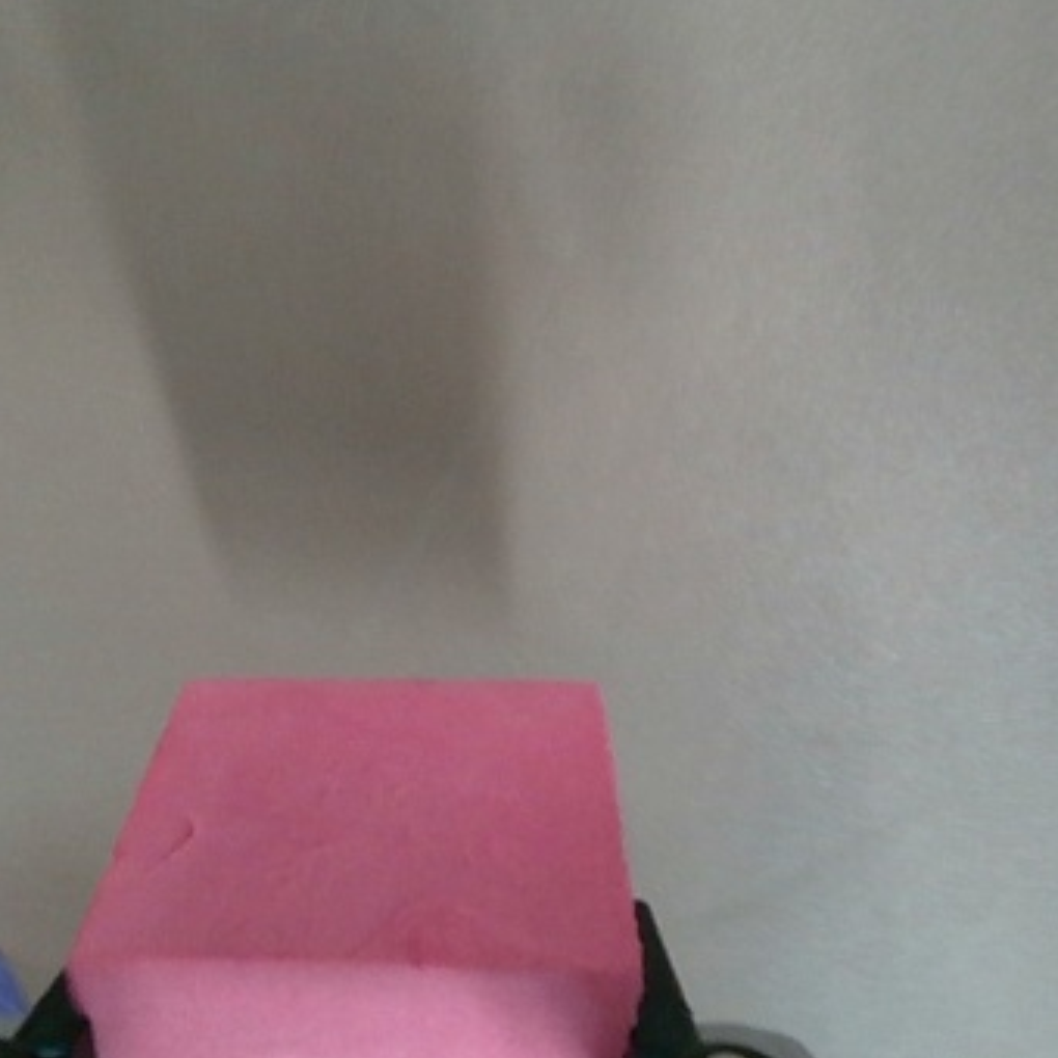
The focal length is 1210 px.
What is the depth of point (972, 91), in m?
0.210
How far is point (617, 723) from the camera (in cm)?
26.6
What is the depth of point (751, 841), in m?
0.272
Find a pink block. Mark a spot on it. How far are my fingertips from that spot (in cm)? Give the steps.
Where the fingertips would meet: at (379, 1001), depth ≈ 16.4 cm
Pink block: at (359, 950), depth ≈ 12.1 cm
Forward = object depth - fingertip depth = 12.1 - 16.4 = -4.3 cm
Right of the fingertips ≈ 0.1 cm
Down from the fingertips ≈ -2.2 cm
Total distance = √(forward² + right² + down²) = √((-4.3)² + 0.1² + (-2.2)²) = 4.8 cm
